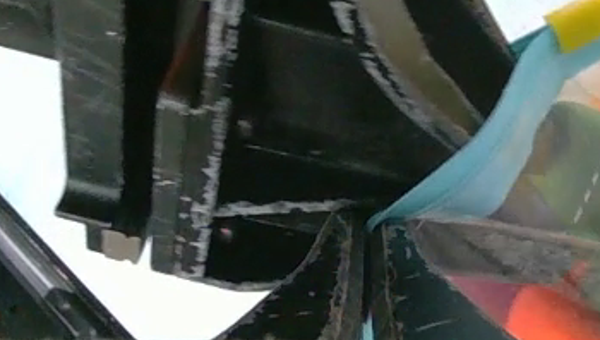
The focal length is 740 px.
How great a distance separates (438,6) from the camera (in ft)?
0.49

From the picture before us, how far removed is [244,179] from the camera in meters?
0.13

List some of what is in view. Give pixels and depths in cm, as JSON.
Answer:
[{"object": "slider", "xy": [585, 19], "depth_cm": 15.1}]

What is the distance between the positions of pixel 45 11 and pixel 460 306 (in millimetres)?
79

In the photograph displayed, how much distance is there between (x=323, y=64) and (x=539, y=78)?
2.04 inches

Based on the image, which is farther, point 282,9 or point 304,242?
point 304,242

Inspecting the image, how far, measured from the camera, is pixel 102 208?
135 millimetres

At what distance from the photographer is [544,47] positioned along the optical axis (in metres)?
0.15

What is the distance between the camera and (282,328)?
0.09 m

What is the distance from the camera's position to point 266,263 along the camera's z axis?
5.84 inches

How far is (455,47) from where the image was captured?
0.502 ft

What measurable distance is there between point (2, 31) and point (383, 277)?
0.08 m

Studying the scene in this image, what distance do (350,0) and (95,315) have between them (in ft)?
1.43

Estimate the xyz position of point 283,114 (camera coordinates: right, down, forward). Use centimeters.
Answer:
(-0.3, -1.0, 13.0)

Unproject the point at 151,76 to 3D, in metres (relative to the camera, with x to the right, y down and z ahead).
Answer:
(-0.024, -0.015, 0.122)

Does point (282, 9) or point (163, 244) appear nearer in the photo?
point (282, 9)

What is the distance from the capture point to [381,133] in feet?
0.43
